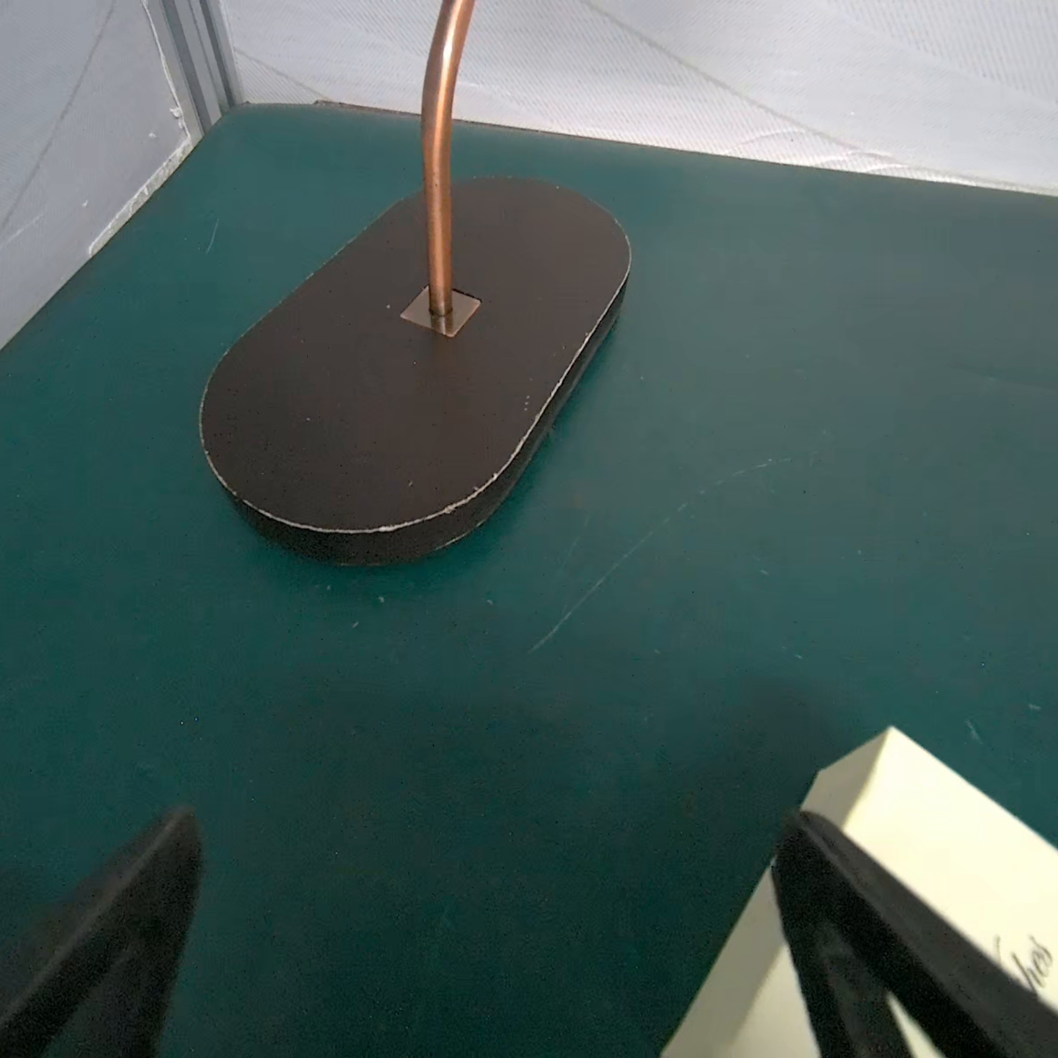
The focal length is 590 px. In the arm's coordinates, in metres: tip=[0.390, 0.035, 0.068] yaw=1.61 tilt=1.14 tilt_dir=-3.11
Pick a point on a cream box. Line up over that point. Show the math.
Cream box: pixel (981, 869)
Spot straight below the gripper: (486, 901)
Offset right in the image ≈ 0.096 m
Offset up in the image ≈ 0.000 m
Image right, in the arm's axes = (cos(yaw), sin(yaw)) = (cos(1.61), sin(1.61)) = (-0.039, 0.999)
Image up, in the arm's axes = (-sin(yaw), cos(yaw)) = (-0.999, -0.039)
Move = offset right · image right + offset up · image up = 0.096 · (-0.039, 0.999) + 0.000 · (-0.999, -0.039) = (-0.004, 0.096) m
Target = tip + move = (0.390, 0.035) + (-0.004, 0.096) = (0.386, 0.131) m
Length of the move = √((-0.004)² + 0.096²) = 0.096 m
Lined up already (within 0.02 m)? 0.096 ≥ 0.02, so no
